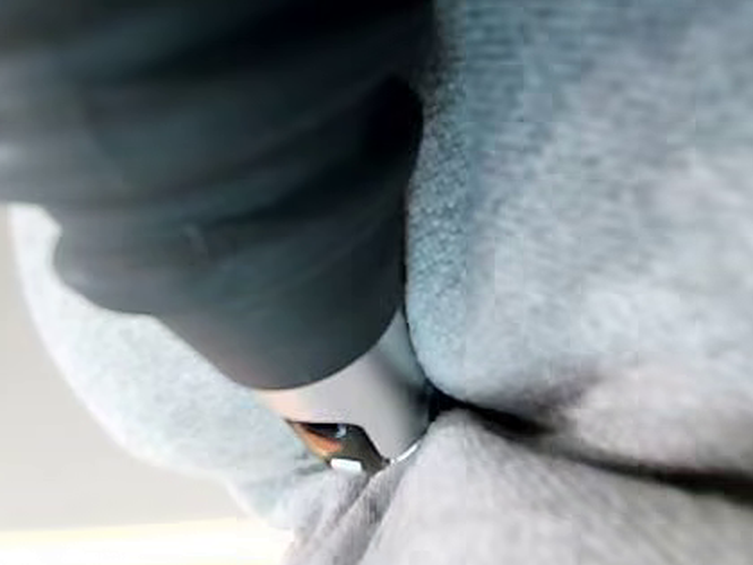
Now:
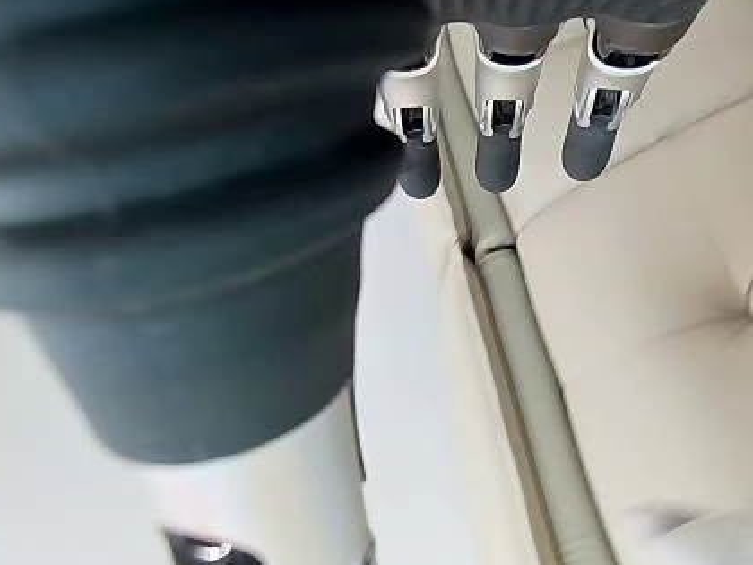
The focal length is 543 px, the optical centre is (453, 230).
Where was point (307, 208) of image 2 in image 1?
on the gripper
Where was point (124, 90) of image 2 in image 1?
on the gripper
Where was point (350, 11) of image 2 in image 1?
on the gripper
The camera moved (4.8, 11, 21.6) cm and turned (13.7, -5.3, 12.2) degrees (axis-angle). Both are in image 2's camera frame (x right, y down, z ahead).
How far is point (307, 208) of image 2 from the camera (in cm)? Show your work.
In image 1: it moves with the camera, so can't triangulate
Estimated depth ~ 5.8 cm
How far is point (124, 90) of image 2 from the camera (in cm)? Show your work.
In image 1: it moves with the camera, so can't triangulate
Estimated depth ~ 4.5 cm
